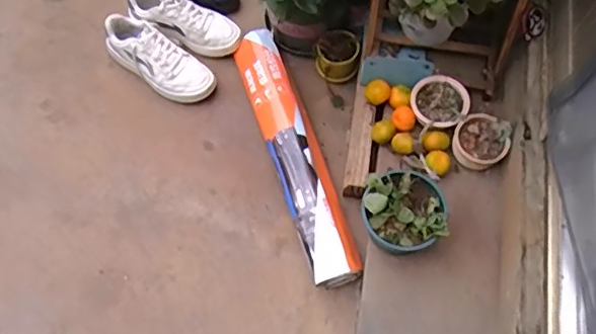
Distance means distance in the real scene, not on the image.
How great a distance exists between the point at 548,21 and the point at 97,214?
97.5 cm

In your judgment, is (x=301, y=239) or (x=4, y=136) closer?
(x=301, y=239)

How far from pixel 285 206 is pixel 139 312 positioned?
0.352 meters

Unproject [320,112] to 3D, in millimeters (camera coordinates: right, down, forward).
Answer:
(51, -120, 1271)

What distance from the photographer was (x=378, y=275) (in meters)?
1.052

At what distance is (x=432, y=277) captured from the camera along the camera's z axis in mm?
1045

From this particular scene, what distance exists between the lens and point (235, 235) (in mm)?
1161

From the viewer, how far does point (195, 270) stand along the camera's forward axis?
1.134 m

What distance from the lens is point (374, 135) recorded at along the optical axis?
1.138 metres

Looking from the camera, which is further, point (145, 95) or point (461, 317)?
point (145, 95)

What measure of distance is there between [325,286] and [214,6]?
69.0 centimetres

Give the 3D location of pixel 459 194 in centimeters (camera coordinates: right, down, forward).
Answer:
(31.6, 5.4, 111.8)

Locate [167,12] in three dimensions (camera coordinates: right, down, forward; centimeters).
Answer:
(-28.3, -33.6, 124.4)

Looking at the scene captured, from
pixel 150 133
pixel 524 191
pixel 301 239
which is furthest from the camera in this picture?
pixel 150 133

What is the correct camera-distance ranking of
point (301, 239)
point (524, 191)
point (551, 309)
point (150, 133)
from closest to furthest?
point (551, 309), point (524, 191), point (301, 239), point (150, 133)

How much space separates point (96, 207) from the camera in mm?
1179

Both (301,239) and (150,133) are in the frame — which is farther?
(150,133)

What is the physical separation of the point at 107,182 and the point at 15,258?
23.1 cm

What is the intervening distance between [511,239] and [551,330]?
174 mm

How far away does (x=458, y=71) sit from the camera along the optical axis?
1201mm

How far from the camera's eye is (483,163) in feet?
3.568

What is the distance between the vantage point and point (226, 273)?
112.7 cm

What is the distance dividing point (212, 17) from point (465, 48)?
0.554 metres
